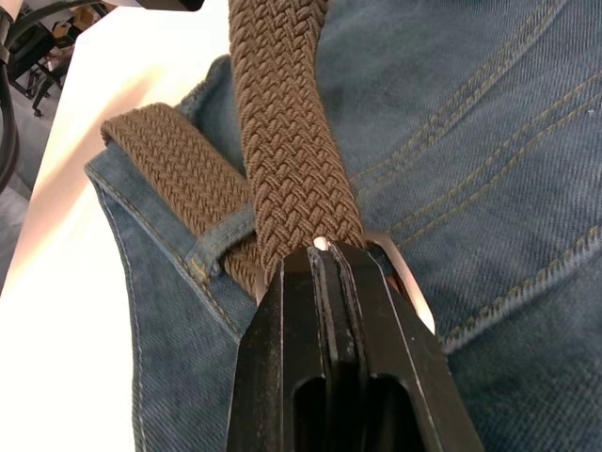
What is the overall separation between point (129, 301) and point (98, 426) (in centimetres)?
5.2

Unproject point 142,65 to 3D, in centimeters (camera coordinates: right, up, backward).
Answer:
(-16.7, 16.6, -38.1)

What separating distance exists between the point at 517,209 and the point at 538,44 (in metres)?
0.08

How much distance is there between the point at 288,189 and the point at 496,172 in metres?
0.07

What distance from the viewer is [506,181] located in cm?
11.8

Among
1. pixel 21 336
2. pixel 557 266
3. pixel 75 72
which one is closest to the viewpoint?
pixel 557 266

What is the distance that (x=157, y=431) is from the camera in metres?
0.12

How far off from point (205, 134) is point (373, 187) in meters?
0.11

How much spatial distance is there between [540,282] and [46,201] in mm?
344

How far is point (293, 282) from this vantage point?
0.07 meters

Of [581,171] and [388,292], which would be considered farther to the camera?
[581,171]

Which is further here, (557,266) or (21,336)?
(21,336)

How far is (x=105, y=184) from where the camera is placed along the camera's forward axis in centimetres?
21.6

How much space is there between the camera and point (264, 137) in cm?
10.9

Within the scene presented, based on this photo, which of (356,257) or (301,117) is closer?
(356,257)

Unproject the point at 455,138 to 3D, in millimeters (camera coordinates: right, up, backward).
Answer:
(59, 32, -139)

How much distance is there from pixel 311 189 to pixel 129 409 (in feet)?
0.37

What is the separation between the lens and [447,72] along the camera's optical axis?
0.522ft

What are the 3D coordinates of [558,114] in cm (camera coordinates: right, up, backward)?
(8.8, 3.8, -12.4)

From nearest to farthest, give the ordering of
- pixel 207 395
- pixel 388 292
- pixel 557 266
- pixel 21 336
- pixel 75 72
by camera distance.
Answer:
pixel 388 292 < pixel 557 266 < pixel 207 395 < pixel 21 336 < pixel 75 72

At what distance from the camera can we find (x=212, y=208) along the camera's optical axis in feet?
0.51

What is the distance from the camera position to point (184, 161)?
17.3 cm

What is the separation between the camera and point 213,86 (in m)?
0.22
